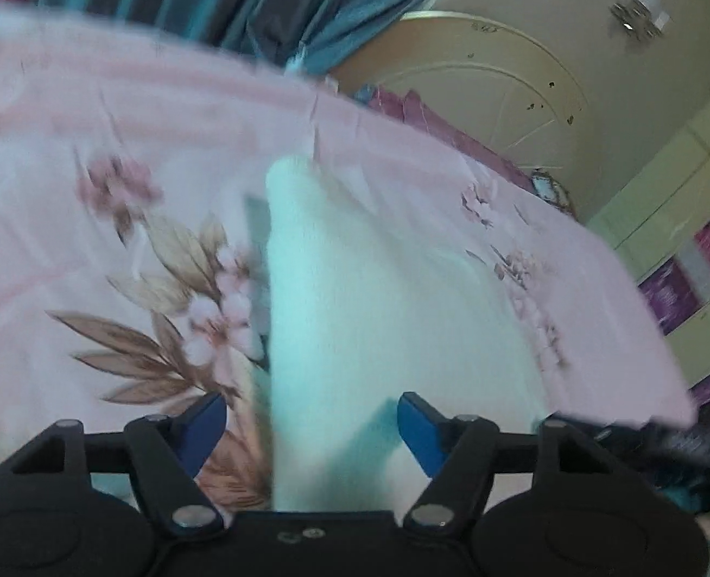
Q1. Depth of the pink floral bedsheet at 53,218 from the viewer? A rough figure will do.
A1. ~16 centimeters

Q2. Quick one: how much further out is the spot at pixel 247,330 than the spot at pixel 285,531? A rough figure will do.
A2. ~13 centimeters

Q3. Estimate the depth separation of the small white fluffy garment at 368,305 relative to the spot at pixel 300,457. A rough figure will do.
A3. ~5 centimeters

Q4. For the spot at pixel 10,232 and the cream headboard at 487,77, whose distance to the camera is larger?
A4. the cream headboard at 487,77

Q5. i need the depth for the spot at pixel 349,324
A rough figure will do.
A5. ~18 centimeters

